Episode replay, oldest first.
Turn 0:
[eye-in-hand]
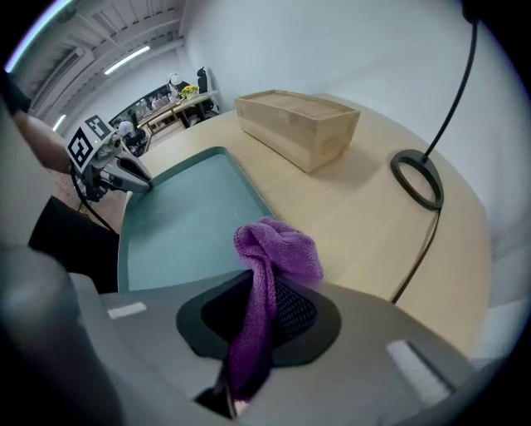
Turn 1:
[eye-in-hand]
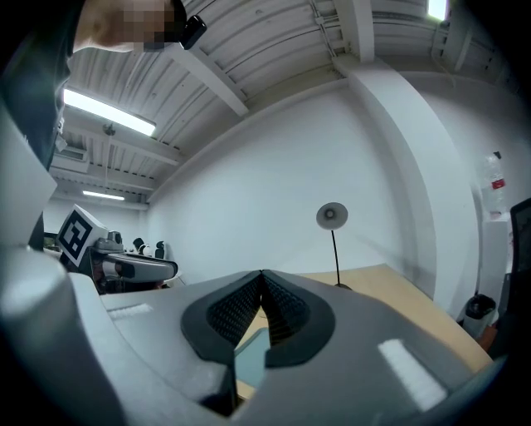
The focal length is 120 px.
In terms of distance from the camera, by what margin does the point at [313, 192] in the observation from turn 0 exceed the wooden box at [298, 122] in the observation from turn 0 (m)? 0.032
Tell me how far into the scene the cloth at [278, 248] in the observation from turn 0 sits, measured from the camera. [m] 0.099
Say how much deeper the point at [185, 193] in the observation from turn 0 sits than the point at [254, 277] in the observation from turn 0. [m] 0.096
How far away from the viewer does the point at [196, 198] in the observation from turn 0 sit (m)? 0.179
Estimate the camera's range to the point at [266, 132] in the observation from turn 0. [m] 0.199
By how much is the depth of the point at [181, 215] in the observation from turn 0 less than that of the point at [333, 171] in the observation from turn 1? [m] 0.862
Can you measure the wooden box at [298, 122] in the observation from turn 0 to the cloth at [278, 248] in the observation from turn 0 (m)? 0.145
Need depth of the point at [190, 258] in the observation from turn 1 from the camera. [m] 1.737
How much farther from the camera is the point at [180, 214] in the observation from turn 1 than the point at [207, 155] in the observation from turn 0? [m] 1.818
